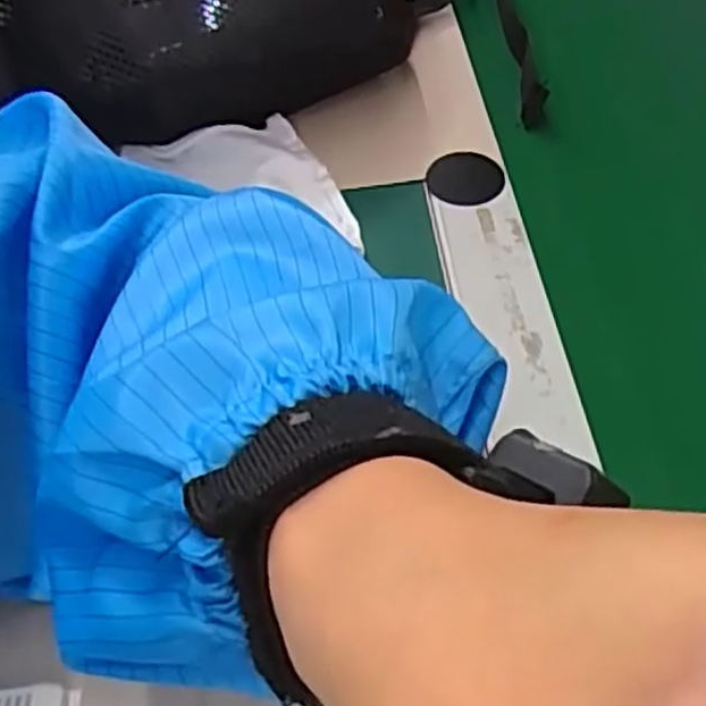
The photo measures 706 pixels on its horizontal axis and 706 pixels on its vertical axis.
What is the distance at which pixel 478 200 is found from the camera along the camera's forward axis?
41.0 cm

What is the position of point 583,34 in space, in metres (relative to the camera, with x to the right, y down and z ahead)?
(0.196, -0.270, 0.695)

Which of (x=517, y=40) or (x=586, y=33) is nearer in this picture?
(x=517, y=40)

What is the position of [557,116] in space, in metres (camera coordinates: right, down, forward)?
(0.187, -0.216, 0.756)

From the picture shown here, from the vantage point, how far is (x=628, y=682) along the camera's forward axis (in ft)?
0.33

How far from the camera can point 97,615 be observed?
0.21 m

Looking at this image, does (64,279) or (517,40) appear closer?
(64,279)

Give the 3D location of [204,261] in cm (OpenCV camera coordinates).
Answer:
(-4.2, -2.7, 25.4)

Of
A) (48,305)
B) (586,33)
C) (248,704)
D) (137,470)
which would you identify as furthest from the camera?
(586,33)

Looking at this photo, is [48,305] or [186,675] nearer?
[186,675]

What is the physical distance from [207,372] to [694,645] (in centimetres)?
11.7

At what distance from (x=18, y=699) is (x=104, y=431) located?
131mm

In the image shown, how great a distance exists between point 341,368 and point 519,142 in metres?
0.65

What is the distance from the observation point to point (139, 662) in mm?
210

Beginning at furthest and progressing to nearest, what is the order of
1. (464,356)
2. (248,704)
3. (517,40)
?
1. (517,40)
2. (248,704)
3. (464,356)

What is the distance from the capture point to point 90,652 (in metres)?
0.21

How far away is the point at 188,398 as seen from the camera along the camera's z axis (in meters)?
0.19

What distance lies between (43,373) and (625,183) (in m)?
0.65

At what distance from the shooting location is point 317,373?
0.18 m

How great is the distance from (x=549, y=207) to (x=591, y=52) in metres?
0.16

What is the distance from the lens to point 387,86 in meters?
0.47

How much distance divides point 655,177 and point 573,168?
77 millimetres

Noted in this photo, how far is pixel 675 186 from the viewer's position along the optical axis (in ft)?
2.56
